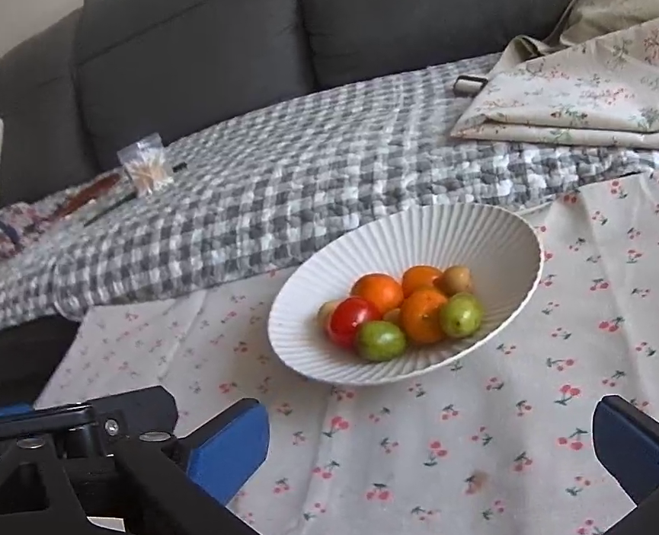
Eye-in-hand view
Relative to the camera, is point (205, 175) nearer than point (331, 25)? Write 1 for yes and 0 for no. 1
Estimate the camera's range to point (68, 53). About 48.6 inches.
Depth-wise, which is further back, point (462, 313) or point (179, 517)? Point (462, 313).
